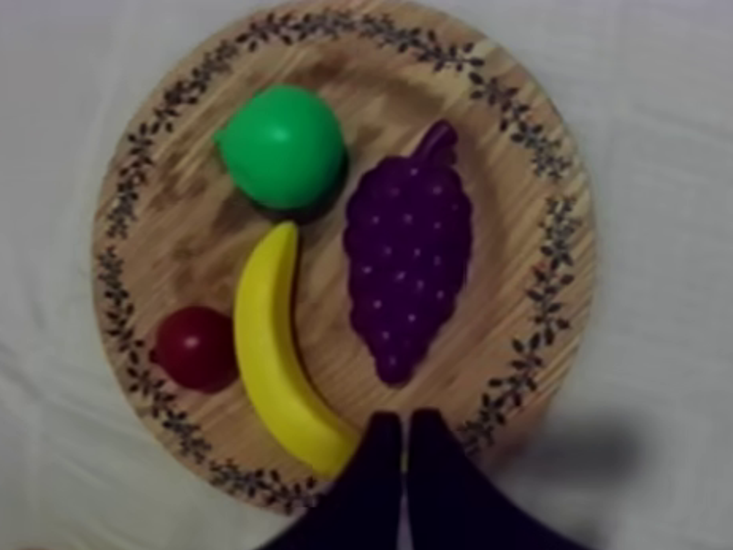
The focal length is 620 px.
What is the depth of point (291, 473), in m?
0.363
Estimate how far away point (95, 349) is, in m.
0.404
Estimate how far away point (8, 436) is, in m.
0.426
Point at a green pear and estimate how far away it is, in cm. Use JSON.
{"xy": [280, 148], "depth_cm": 31.0}
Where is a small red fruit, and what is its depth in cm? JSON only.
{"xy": [194, 347], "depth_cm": 33.9}
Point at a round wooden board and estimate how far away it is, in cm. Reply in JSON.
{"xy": [506, 145], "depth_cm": 33.6}
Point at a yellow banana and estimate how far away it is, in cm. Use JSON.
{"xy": [272, 354], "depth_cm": 33.3}
